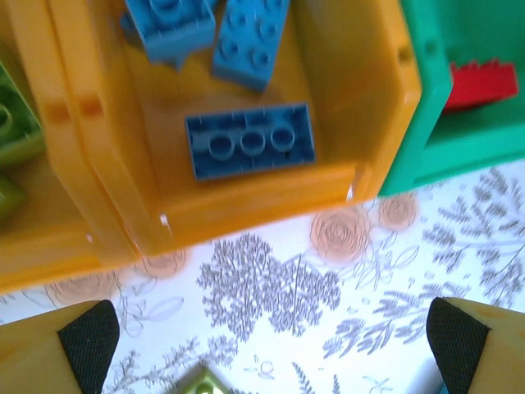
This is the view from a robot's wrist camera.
Q1. Within the frame, could more equal-width items be lined up side by side to the right of the lime green lego at pixel (x=11, y=196) than to its left?
A1. yes

Q2. In top-left-origin pixel coordinates, would checking whether the y of the blue lego at pixel (x=250, y=33) is below the y of the lime green lego at pixel (x=11, y=196) numerically return true?
A2. yes

Q3. To crop away whatever lies beyond the lime green lego at pixel (x=11, y=196), on the side opposite the blue lego at pixel (x=250, y=33), which edge of the image would you trim, right or left?
A3. left

